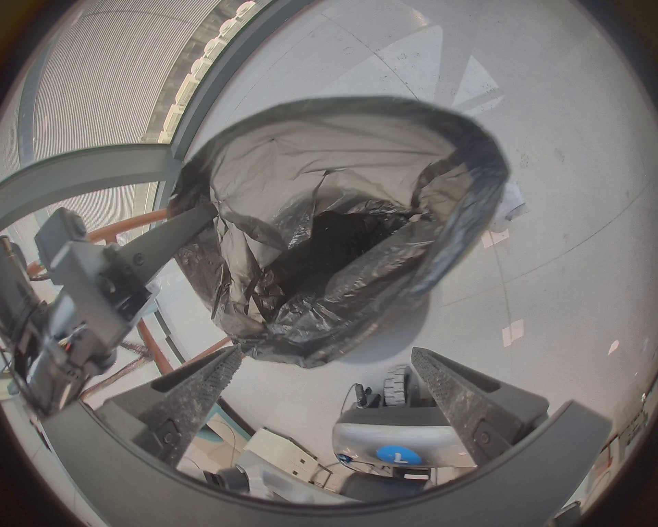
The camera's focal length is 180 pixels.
(1) how much behind point 472,349 is point 183,284
Options: 1400 millimetres | 646 millimetres | 3035 millimetres
Solution: 646 millimetres
(2) does point 353,419 sit further than 190 millimetres away from the lens
Options: No | Yes
Solution: Yes
(3) Between point 488,283 and point 171,276, which is nearer the lens?
Options: point 171,276 | point 488,283
Solution: point 488,283
(4) At what distance from the camera does point 468,360 appear?
Options: 1268 millimetres | 846 millimetres | 376 millimetres | 564 millimetres
Solution: 376 millimetres
(5) what depth is point 474,304 at
Options: 609 millimetres | 338 millimetres | 1986 millimetres | 1100 millimetres
Solution: 338 millimetres
(6) If you measured straight from point 468,360 to point 488,283 with a ruler, what would you get?
Options: 345 millimetres | 234 millimetres | 509 millimetres
Solution: 234 millimetres
